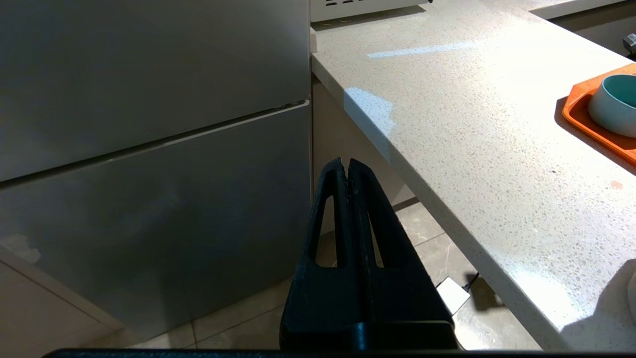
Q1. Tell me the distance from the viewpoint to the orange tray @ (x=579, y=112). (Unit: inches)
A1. The camera is 21.1 in from the orange tray @ (x=579, y=112).

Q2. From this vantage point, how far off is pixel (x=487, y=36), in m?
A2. Depth: 0.725 m.

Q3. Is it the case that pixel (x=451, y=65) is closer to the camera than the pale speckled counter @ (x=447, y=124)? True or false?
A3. False.

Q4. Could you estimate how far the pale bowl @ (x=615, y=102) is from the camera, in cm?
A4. About 48.0 cm from the camera.

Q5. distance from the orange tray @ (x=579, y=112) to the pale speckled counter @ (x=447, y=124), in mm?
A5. approx 228 mm

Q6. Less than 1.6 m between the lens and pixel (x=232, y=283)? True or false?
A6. True.

